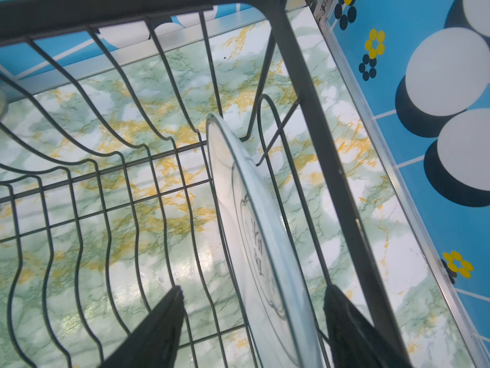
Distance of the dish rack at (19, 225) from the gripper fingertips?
259 mm
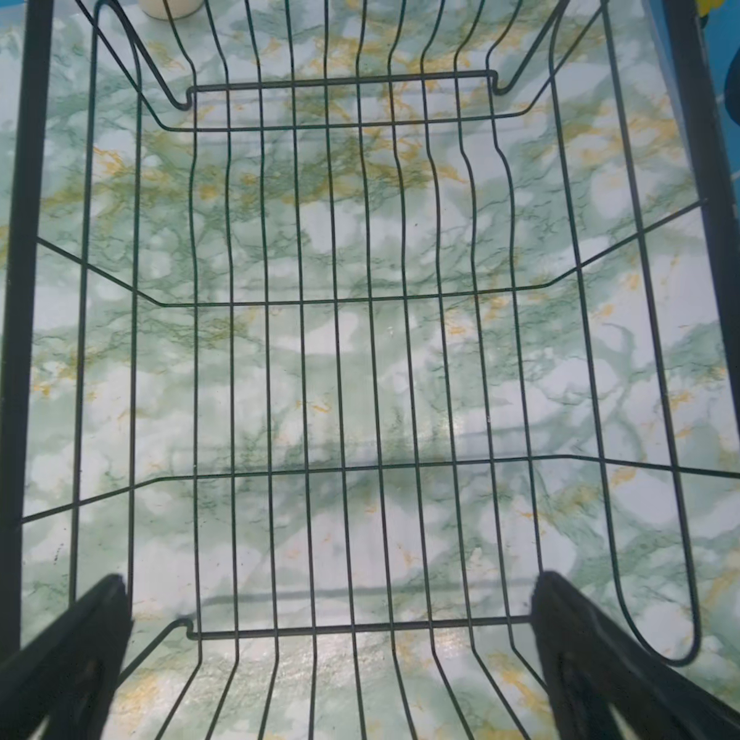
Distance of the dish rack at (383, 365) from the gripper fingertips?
235 mm
